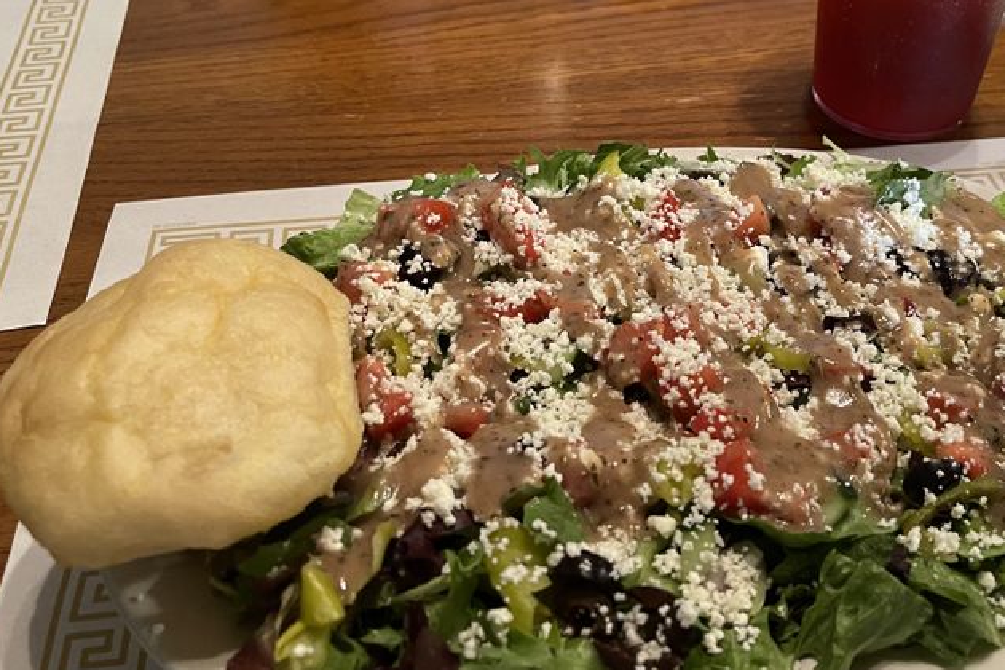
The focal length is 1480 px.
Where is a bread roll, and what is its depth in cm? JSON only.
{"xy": [177, 405], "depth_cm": 39.8}
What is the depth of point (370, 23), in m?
0.652
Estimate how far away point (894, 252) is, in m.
0.482
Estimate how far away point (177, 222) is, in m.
0.544
